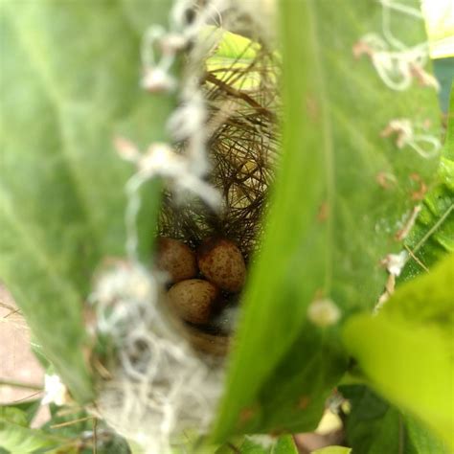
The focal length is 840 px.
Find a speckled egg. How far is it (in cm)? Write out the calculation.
Location: (222, 264)
Edge pixels: (205, 241), (240, 288)
Apparent size = sqrt((240 - 205)^2 + (288 - 241)^2) = 59 px
Real size ≈ 1.6 cm
Distance from the camera = focal length * real size / apparent size = 840 * 1.6 / 59 = 22.8 cm
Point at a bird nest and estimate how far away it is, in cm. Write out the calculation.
Location: (230, 168)
Edge pixels: (201, 349), (253, 44)
Apparent size = sqrt((253 - 201)^2 + (349 - 44)^2) = 309 px
Real size ≈ 8.2 cm
Distance from the camera = focal length * real size / apparent size = 840 * 8.2 / 309 = 22.3 cm
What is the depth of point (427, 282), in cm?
15.0
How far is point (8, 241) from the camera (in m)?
0.138
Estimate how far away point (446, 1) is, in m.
0.248
